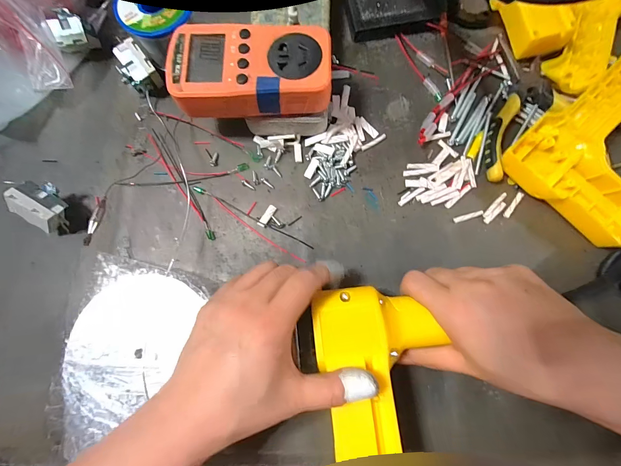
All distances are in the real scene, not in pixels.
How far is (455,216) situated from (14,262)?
401mm

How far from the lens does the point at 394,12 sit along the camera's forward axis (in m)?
0.299

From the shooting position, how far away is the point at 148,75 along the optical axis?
0.276 m

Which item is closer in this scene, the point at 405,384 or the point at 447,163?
the point at 405,384

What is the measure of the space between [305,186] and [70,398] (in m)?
0.243

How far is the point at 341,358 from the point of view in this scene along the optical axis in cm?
19.8

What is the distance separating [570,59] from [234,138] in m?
0.326

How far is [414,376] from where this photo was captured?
0.238 meters

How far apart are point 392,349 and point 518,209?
17.8 centimetres

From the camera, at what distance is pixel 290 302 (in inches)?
7.29

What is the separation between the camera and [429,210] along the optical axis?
26.6cm

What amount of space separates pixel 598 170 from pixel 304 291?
0.270 metres

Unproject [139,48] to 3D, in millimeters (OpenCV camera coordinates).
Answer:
(-157, -170, 271)

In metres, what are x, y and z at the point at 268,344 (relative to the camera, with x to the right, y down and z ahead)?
(-0.025, 0.065, 0.172)

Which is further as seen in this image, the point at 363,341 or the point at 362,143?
the point at 362,143

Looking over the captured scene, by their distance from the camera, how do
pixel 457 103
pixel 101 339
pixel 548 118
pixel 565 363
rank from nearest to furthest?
pixel 565 363, pixel 101 339, pixel 548 118, pixel 457 103

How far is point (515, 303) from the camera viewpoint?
0.581 ft

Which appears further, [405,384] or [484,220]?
[484,220]

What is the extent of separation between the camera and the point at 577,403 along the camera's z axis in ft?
0.514

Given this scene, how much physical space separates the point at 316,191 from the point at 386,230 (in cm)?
7.3

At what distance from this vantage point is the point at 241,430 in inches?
6.51

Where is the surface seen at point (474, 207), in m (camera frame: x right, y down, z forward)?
(0.148, -0.023, 0.266)

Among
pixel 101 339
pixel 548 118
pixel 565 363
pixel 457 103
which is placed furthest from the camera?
pixel 457 103
